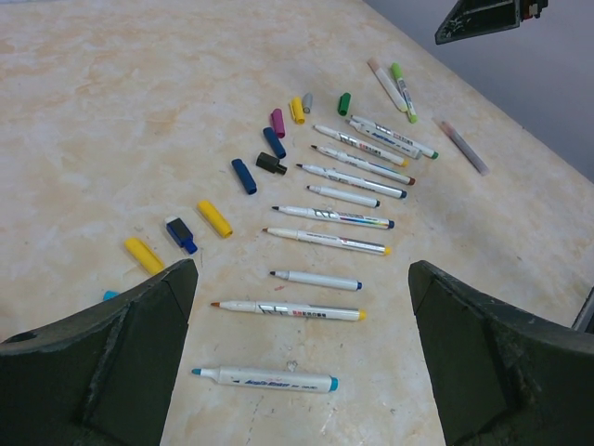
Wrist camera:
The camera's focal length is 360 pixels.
L/R offset to the pen caps at (243, 176) from the tips? No need to be exact. Write numbers in words.
Sixty-three millimetres to the left
Should the end effector go left or right so it's aligned with the uncapped pens at (325, 240)?
Right
would 71 millimetres of forward travel leave the gripper short of the uncapped pens at (325, 240)
Yes
